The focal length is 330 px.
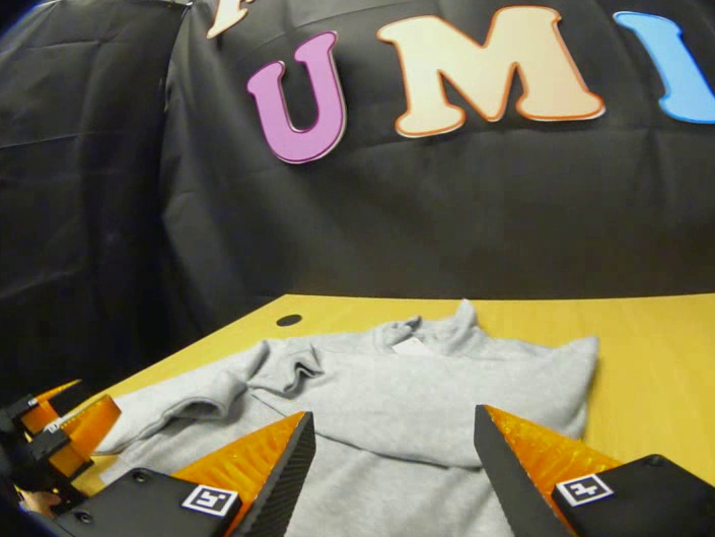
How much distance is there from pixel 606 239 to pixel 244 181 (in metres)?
0.816

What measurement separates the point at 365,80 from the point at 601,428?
2.331ft

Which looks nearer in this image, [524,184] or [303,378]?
[303,378]

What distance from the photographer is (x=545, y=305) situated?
1.624ft

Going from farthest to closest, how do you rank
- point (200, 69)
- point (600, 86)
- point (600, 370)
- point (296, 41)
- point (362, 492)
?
point (200, 69)
point (296, 41)
point (600, 86)
point (600, 370)
point (362, 492)

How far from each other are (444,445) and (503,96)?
22.42 inches

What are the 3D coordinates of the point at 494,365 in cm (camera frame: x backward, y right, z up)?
(-34.7, 16.0, -13.2)

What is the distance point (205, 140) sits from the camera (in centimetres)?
80.8

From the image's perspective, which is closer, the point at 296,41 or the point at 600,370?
the point at 600,370

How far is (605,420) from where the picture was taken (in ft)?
0.669

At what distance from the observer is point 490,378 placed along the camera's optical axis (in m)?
0.326

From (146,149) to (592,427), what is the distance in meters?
1.262

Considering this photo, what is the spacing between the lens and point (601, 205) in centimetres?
41.8

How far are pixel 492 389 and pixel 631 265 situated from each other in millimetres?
377

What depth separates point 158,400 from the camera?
348 mm

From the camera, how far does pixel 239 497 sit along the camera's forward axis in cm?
6.9

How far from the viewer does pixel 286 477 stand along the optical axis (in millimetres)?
92

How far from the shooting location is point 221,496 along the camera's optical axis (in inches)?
2.55

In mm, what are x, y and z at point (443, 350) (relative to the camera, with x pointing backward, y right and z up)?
(-405, 111, -122)

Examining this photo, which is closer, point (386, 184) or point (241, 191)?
point (386, 184)

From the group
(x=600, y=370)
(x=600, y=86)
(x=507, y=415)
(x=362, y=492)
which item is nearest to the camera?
(x=507, y=415)

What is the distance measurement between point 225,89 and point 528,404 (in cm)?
98.3

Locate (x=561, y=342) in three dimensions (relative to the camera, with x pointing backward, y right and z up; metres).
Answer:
(-0.366, 0.270, -0.113)
